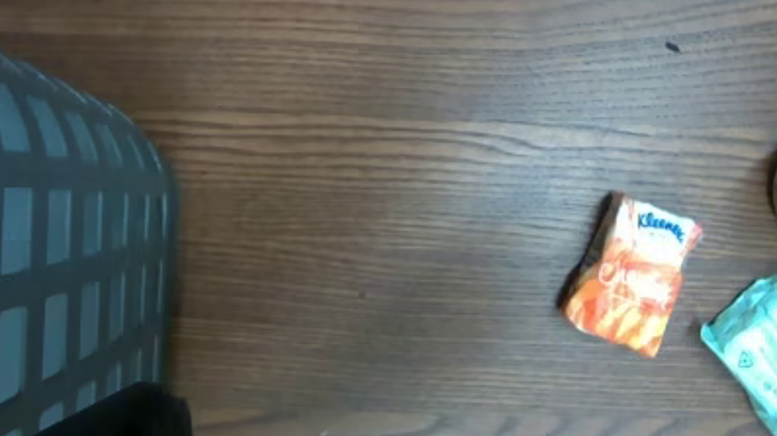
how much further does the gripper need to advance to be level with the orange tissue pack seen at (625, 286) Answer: 0.202 meters
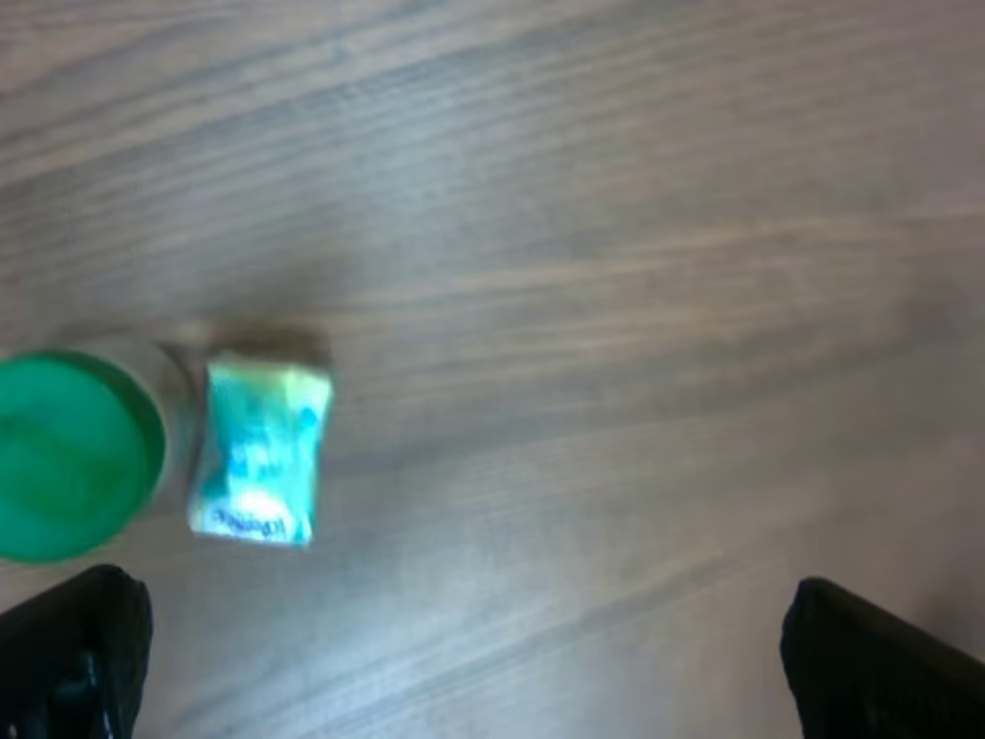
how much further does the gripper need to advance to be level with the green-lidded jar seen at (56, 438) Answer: 0.102 meters
